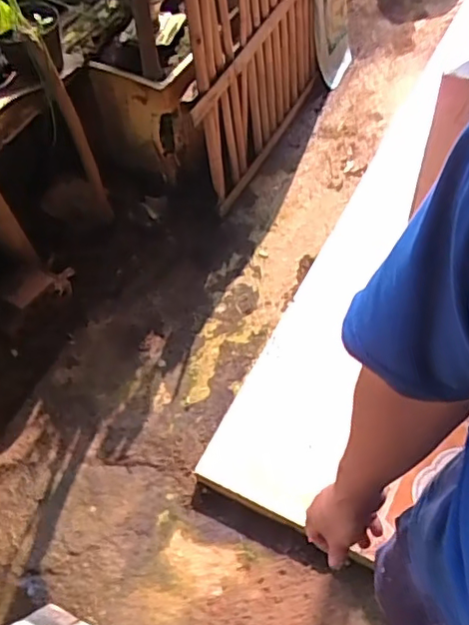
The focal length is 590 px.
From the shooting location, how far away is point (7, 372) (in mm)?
1564

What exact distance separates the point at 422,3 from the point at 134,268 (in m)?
1.438

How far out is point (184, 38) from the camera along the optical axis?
1627 millimetres

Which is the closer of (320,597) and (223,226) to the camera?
(320,597)

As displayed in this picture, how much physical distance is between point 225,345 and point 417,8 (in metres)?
1.487

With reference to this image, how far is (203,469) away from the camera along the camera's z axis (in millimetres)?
1394

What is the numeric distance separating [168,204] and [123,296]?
0.368m

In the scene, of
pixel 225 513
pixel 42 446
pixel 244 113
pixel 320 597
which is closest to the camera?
pixel 320 597

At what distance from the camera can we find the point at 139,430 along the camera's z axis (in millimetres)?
1513

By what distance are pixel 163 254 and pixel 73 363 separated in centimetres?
43.5

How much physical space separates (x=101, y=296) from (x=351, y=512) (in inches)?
49.58

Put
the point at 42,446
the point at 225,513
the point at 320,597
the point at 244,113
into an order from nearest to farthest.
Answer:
the point at 320,597, the point at 225,513, the point at 42,446, the point at 244,113

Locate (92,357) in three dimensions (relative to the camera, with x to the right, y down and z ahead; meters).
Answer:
(-0.398, 0.131, 1.654)

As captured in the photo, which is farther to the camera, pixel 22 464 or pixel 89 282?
pixel 89 282

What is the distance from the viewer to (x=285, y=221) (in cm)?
184.1

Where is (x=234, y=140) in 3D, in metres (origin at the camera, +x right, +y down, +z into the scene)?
(0.000, -0.490, 1.756)

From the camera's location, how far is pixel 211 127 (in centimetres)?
163.5

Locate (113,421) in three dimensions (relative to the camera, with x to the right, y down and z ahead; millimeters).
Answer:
(-319, 290, 1542)

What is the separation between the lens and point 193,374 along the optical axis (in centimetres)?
159.0

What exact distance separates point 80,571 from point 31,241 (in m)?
0.901

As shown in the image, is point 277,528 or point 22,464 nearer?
point 277,528

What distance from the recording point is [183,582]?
1279 millimetres

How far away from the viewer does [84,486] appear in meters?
1.445
